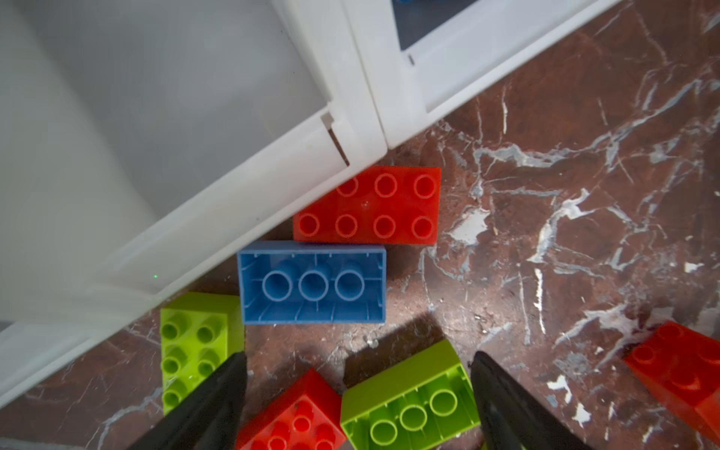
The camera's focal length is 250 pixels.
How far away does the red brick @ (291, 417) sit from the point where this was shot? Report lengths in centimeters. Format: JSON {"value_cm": 12}
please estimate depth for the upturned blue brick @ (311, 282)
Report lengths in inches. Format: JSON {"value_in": 5}
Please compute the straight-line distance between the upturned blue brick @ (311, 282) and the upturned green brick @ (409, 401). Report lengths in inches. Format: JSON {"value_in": 3}
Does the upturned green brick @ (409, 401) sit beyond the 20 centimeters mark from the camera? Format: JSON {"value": false}
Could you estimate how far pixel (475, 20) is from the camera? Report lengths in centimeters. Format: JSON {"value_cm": 7}
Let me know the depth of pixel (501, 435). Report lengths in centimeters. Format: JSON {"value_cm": 8}
